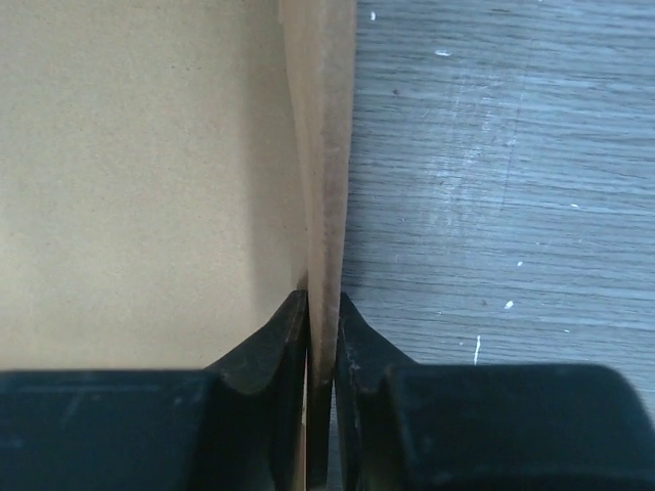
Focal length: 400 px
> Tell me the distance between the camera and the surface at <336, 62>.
0.102 m
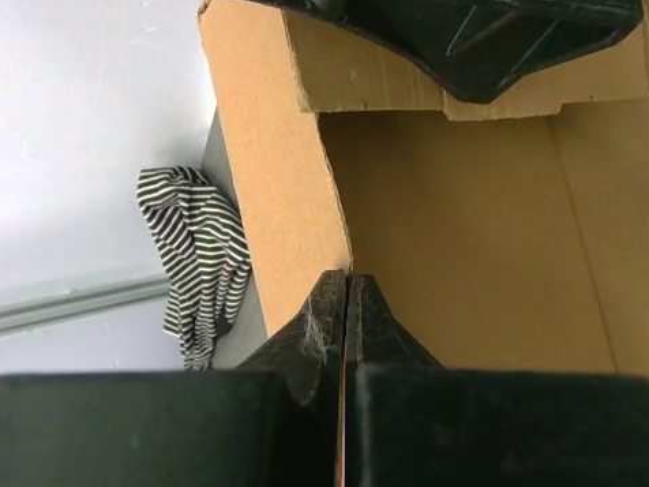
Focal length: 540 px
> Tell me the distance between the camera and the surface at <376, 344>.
0.093 m
